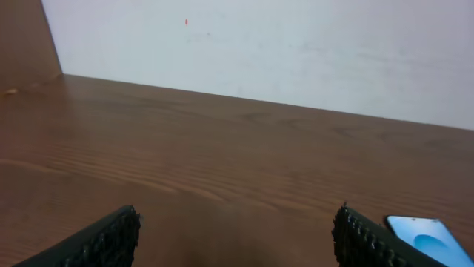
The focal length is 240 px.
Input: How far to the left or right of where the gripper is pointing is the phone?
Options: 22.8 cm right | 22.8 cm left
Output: 22.8 cm right
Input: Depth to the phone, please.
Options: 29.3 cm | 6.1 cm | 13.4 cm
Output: 29.3 cm
